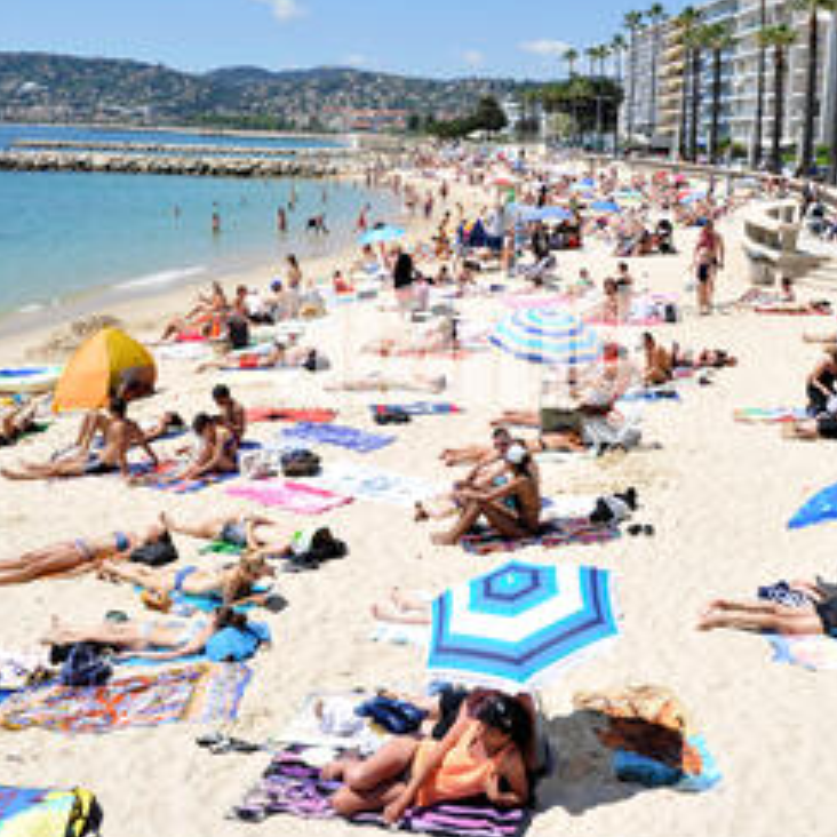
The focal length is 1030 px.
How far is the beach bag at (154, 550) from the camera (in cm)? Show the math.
Edge pixels: (130, 561), (176, 545)
Physical size: about 40.0 cm
Size in the image = sqrt((176 - 130)^2 + (561 - 545)^2) = 49 px
Distance from the camera = focal length * physical size / size in the image = 1030 * 40.0 / 49 = 840.8 cm
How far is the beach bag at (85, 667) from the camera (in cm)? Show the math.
Edge pixels: (58, 665), (112, 666)
Physical size: about 34.7 cm
Size in the image = sqrt((112 - 58)^2 + (666 - 665)^2) = 54 px
Distance from the camera = focal length * physical size / size in the image = 1030 * 34.7 / 54 = 661.9 cm
